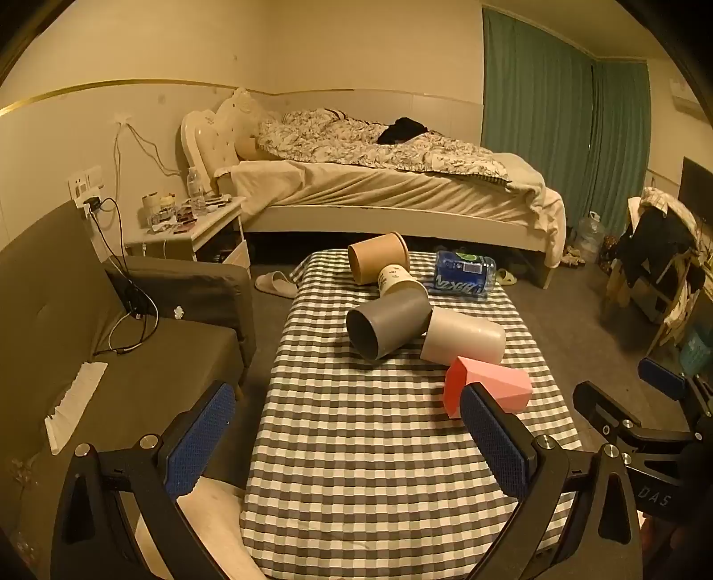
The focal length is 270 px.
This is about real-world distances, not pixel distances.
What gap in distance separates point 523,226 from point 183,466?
159.5 centimetres

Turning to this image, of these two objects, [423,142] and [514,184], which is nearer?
[514,184]

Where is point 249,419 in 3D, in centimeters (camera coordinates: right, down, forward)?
(-31.1, 36.4, 78.3)

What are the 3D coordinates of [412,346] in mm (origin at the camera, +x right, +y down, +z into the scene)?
(91, 57, 374)

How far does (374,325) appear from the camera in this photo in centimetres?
31.6

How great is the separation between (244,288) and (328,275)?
306mm

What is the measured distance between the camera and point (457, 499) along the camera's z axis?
20.4 centimetres

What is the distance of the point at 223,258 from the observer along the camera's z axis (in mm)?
1193

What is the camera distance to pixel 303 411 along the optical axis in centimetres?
29.2

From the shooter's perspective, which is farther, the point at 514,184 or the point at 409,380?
the point at 514,184

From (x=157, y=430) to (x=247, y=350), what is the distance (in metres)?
0.40

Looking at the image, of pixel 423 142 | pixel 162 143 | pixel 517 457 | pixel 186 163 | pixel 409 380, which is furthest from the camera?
pixel 423 142

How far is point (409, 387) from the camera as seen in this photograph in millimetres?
320

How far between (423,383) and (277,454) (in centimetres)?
19.3

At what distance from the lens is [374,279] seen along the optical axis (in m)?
0.47

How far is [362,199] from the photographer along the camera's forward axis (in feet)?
4.15

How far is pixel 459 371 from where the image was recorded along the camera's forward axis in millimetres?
269
